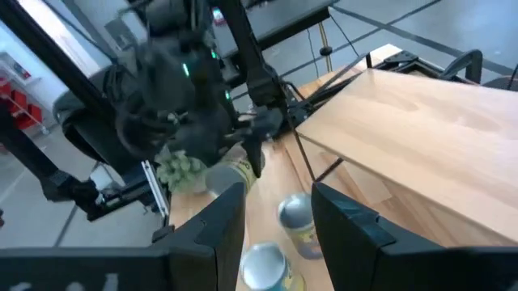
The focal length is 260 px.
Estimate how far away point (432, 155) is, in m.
0.317
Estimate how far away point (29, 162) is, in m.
0.626
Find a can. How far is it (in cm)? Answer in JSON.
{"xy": [295, 213], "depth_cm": 40.0}
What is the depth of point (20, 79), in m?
4.348
